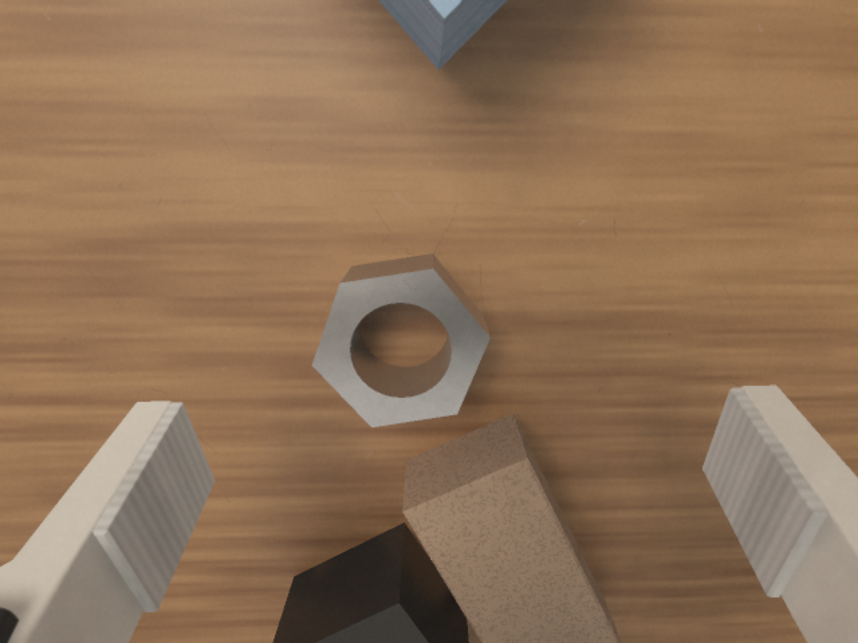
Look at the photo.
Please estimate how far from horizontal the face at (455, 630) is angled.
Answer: 90 degrees
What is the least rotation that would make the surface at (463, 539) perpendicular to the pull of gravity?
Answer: 0 degrees
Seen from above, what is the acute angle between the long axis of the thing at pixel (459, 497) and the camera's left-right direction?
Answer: 64 degrees
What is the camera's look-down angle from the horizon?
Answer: 73 degrees
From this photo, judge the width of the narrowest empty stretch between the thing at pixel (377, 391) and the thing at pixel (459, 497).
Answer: 1.7cm
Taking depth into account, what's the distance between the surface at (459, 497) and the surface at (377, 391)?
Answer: 3.5cm
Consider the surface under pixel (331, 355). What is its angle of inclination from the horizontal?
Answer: 0 degrees
